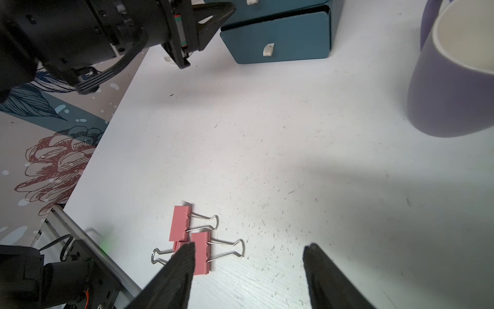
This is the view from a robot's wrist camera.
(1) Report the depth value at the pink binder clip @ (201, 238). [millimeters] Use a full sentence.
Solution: Measured from the camera, the pink binder clip @ (201, 238) is 255 mm away.
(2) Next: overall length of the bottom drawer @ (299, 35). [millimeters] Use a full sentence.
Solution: At its longest, the bottom drawer @ (299, 35) measures roughly 181 mm.
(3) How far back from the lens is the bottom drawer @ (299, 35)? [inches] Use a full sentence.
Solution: The z-distance from the camera to the bottom drawer @ (299, 35) is 10 in.
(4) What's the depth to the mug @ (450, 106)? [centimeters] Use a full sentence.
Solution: The camera sees the mug @ (450, 106) at a depth of 14 cm.
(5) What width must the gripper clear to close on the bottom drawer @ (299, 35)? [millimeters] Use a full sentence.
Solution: Width-wise, the bottom drawer @ (299, 35) comes in at 70 mm.
